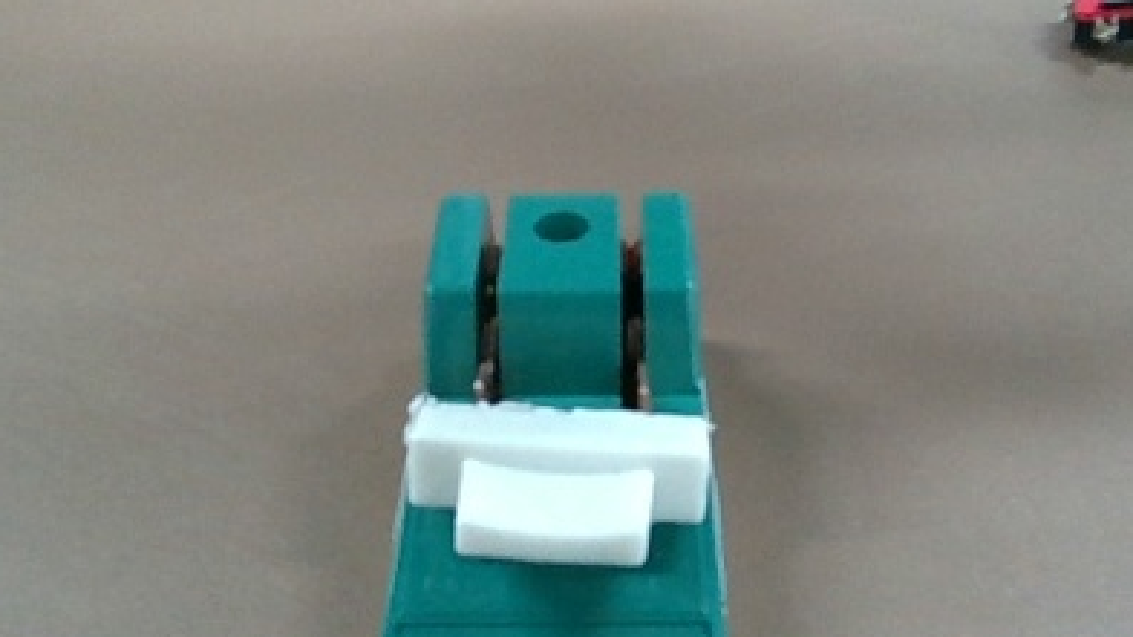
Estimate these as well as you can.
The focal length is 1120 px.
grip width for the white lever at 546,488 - 1.2 centimetres.
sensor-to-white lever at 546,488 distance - 14.9 centimetres.
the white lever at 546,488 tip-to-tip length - 2.6 centimetres.
